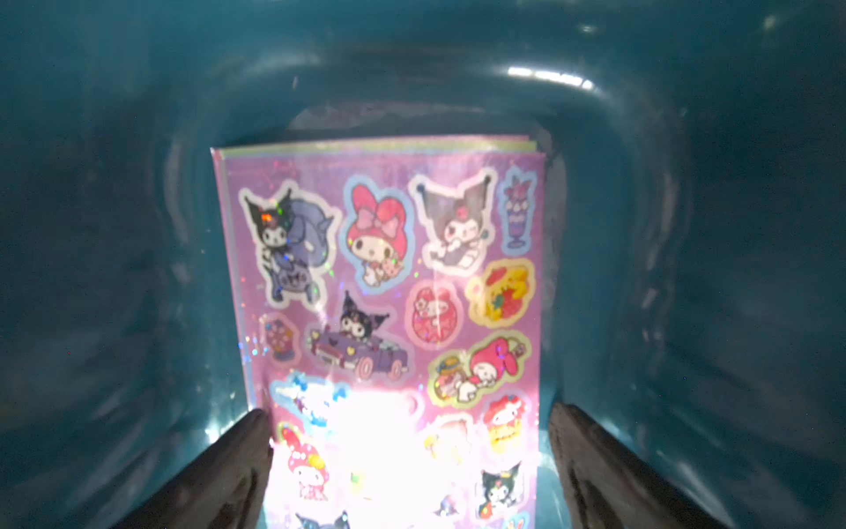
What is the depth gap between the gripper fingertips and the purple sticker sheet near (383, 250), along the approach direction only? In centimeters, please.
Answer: 0.7
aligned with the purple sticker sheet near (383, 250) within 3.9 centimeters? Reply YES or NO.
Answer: NO
